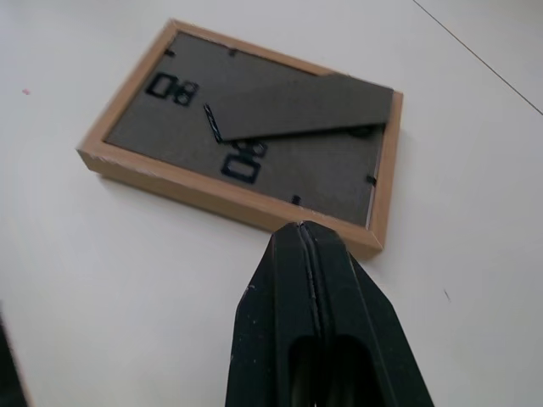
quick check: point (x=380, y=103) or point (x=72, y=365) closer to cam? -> point (x=72, y=365)
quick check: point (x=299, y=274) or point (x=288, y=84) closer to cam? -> point (x=299, y=274)
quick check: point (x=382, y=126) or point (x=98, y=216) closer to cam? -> point (x=98, y=216)
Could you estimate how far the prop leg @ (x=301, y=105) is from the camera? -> approximately 20.7 cm
